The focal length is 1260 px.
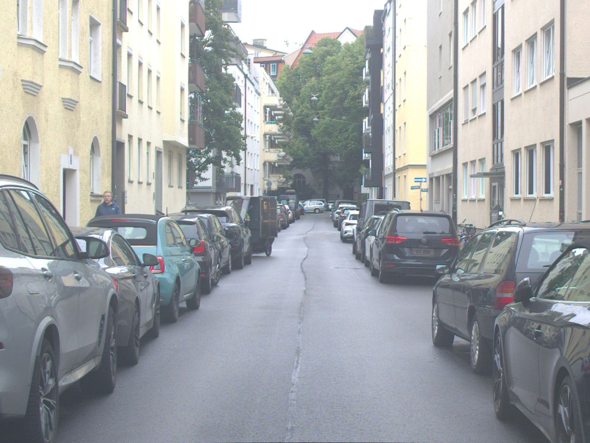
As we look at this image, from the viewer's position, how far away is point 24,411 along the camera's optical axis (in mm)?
7177

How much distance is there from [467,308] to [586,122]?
48.4 ft

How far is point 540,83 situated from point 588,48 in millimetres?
5636

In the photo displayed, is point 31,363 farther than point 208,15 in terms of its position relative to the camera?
No

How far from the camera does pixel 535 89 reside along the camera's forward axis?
3301 centimetres

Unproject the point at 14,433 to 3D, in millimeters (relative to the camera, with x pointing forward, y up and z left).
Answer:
(7416, -1234, 1638)

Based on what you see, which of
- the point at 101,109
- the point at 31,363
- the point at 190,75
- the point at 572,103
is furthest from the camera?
the point at 190,75

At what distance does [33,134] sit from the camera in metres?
26.4

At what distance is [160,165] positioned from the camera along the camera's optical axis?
47.6 m

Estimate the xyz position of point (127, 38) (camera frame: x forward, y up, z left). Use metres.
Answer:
(38.56, 5.53, 5.09)

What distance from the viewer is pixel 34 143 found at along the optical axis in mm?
26440

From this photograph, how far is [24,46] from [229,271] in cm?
613

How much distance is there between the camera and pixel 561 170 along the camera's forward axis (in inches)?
1164

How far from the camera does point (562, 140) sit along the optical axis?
1150 inches

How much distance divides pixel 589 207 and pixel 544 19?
6.66 metres

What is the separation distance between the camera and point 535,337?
793 cm

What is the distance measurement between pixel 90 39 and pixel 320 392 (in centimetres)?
2268

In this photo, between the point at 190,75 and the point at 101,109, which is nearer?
the point at 101,109

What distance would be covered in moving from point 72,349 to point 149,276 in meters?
5.54

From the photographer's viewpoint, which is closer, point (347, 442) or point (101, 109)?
point (347, 442)

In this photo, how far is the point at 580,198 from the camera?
27172 millimetres

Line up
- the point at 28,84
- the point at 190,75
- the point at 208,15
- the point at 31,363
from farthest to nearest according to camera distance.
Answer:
the point at 208,15
the point at 190,75
the point at 28,84
the point at 31,363

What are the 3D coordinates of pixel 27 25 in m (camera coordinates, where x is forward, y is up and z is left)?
(25.80, 3.96, 5.46)
